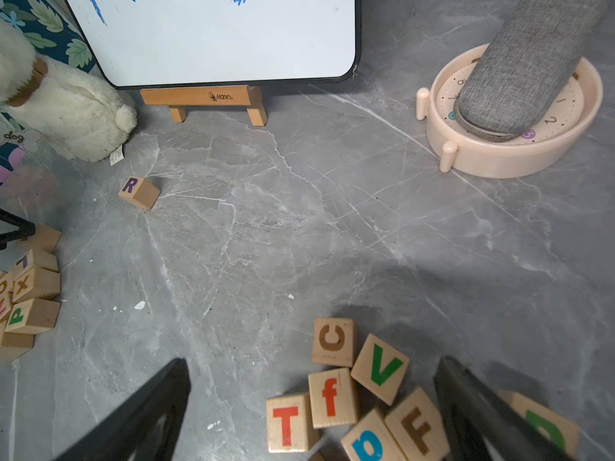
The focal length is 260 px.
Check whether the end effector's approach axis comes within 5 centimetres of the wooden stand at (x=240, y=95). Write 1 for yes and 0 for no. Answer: 0
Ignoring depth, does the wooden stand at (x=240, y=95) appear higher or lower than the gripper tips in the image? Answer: higher
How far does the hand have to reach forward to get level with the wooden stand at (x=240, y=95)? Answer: 11.1 inches
